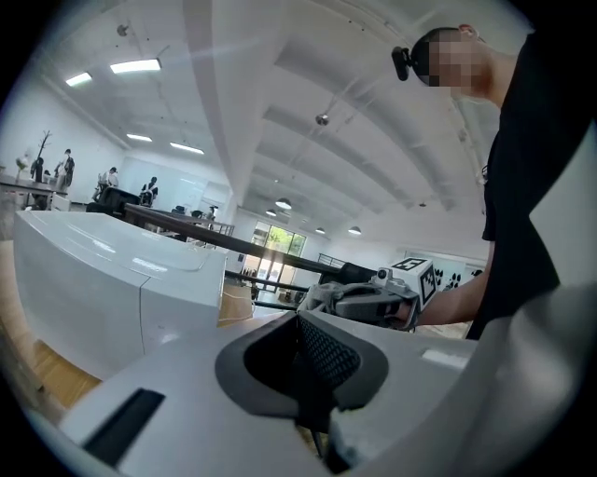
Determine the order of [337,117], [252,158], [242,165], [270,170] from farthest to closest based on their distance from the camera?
[270,170] > [252,158] > [242,165] > [337,117]

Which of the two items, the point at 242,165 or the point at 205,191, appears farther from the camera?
the point at 205,191

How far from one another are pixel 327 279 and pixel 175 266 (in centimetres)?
103.3

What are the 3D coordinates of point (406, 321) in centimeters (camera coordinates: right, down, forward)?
(16.6, 12.8, 16.6)

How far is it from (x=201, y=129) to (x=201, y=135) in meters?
0.228

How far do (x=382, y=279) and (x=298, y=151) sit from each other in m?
4.149

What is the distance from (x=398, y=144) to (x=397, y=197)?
7.573 feet

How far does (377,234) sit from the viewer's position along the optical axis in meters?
5.161

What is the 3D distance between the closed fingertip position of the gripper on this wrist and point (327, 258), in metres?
6.126

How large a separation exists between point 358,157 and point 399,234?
330.1 cm

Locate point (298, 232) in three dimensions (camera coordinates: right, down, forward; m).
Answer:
(-0.001, -0.297, 6.364)

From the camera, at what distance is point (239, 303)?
24.52 inches

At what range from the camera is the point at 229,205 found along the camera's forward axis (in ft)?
16.639

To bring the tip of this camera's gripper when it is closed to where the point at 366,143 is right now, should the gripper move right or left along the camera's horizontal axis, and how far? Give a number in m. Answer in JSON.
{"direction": "right", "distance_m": 1.529}

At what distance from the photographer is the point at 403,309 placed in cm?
16.6

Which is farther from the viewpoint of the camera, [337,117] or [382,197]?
[382,197]

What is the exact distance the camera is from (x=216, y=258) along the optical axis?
32.8 centimetres

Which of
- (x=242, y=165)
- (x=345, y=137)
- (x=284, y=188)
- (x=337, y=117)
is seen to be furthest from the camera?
(x=284, y=188)

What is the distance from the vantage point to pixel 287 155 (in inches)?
150.13

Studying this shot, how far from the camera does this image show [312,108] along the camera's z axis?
2.192 metres

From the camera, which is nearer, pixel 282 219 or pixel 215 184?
pixel 215 184

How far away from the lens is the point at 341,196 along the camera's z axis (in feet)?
16.849

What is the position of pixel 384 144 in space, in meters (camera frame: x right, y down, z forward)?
(1.879, -2.048, 2.430)

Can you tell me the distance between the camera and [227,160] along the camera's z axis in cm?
228.6

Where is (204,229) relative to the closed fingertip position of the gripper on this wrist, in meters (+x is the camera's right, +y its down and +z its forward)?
(-0.604, -0.113, 0.694)

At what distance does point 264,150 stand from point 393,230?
5.363 meters

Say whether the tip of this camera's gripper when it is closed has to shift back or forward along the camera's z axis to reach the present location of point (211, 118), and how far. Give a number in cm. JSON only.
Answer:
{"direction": "forward", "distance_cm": 107.6}
